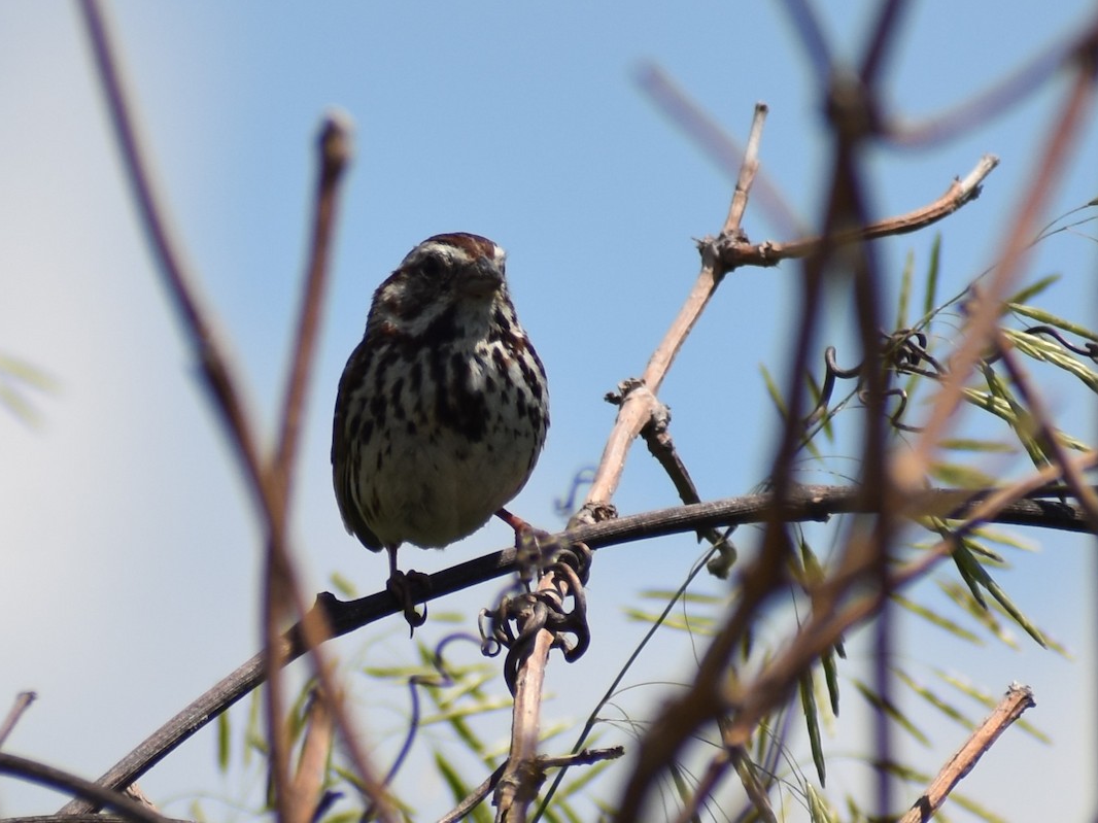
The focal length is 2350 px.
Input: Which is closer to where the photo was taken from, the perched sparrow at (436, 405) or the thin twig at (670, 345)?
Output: the thin twig
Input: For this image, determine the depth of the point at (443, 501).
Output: 78.1 centimeters
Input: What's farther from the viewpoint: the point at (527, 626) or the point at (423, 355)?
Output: the point at (423, 355)
